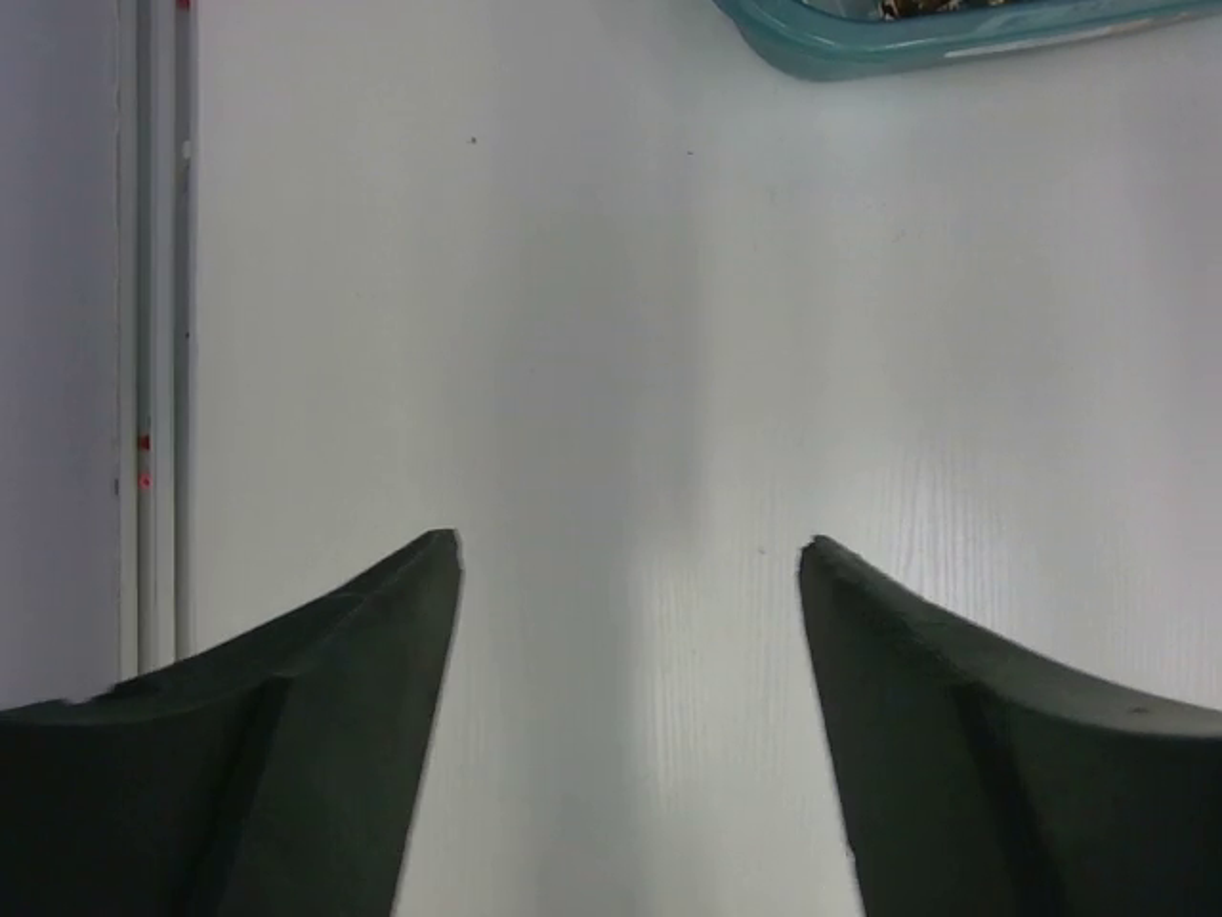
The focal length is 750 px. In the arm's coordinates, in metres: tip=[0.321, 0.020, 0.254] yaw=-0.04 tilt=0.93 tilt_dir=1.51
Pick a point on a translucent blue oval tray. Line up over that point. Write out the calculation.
Translucent blue oval tray: at (842, 39)
Where the gripper would land: (621, 522)
Offset right in the picture ~ 0.097 m
Offset up in the picture ~ 0.209 m
Picture right, in the arm's axes = (cos(yaw), sin(yaw)) = (cos(-0.04), sin(-0.04)) = (0.999, -0.040)
Picture up, in the arm's axes = (-sin(yaw), cos(yaw)) = (0.040, 0.999)
Move = offset right * picture right + offset up * picture up = 0.097 * (0.999, -0.040) + 0.209 * (0.040, 0.999) = (0.105, 0.205) m
Goal = tip + move = (0.321, 0.020) + (0.105, 0.205) = (0.426, 0.225) m
Distance to move = sqrt(0.105**2 + 0.205**2) = 0.230 m
Lined up before moving (within 0.02 m)? 0.230 >= 0.02, so no
